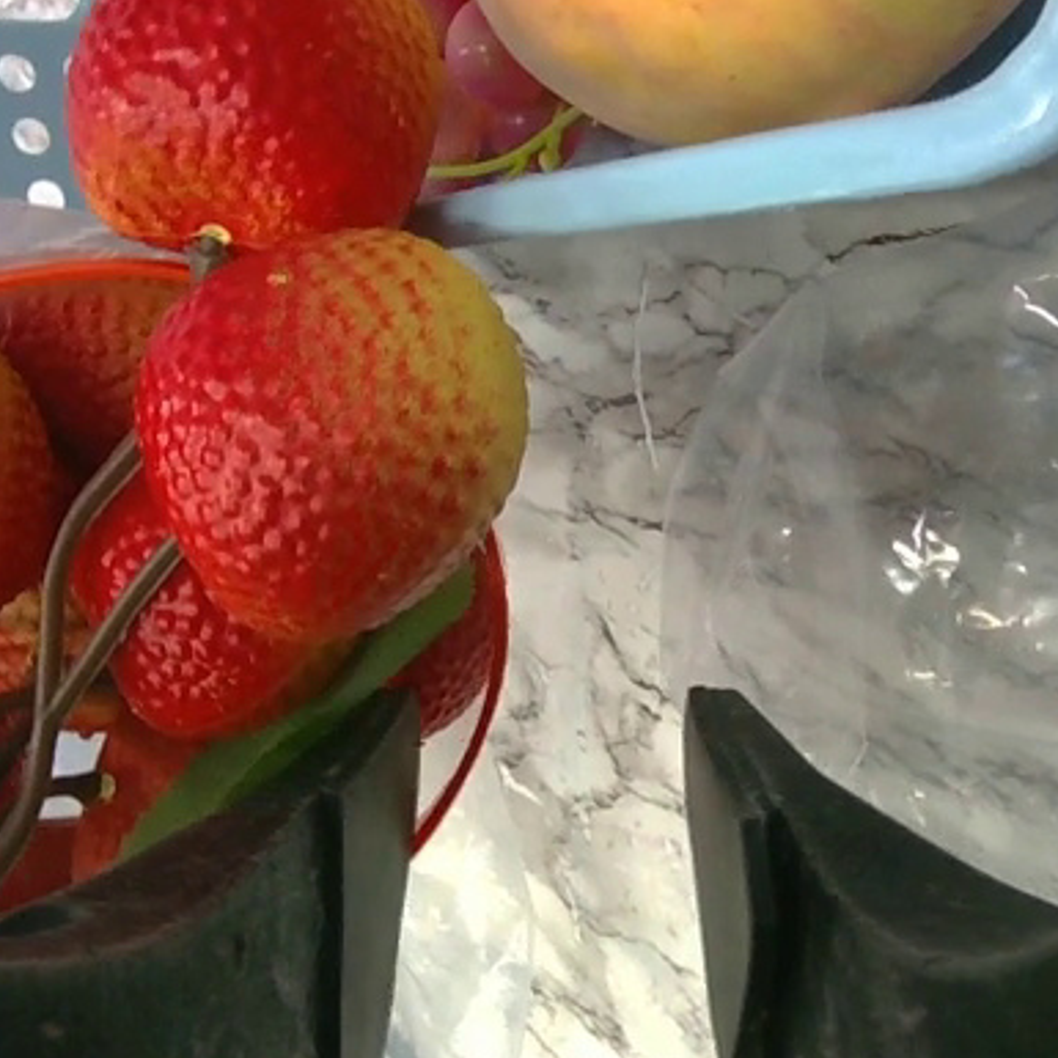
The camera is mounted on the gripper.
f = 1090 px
The distance separating the green leaf at pixel (366, 674) and the food at pixel (331, 388) is roughly 2in.
Ranking the green leaf at pixel (366, 674) and the peach at pixel (685, 23) by depth, the farther comes out as the green leaf.
